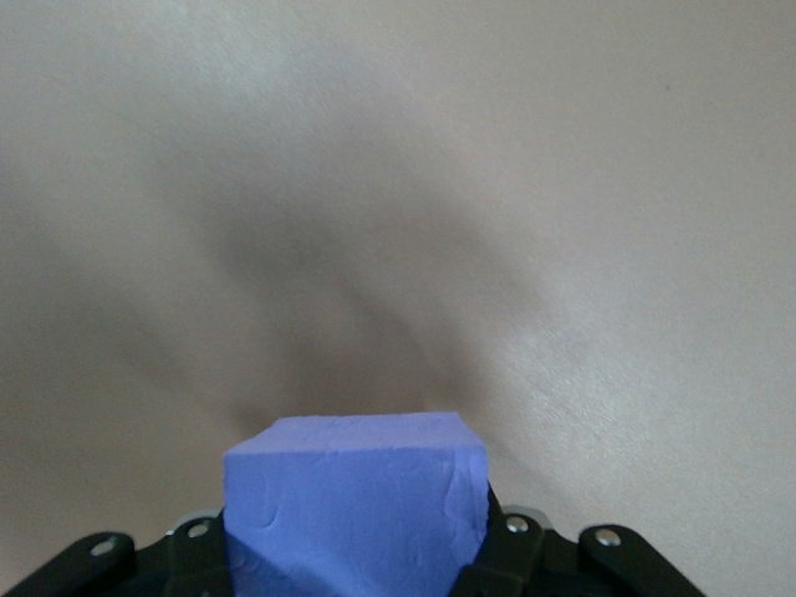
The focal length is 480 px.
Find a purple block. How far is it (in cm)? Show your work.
Location: (346, 506)
Edges: (225, 504), (486, 504)
Size in the image = 486 - 225 = 261 px
Real size ≈ 5.9 cm
Depth = focal length * real size / size in the image = 480 * 5.9 / 261 = 10.9 cm
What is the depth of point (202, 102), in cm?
20.8
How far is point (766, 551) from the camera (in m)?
0.188
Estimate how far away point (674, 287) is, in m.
0.189
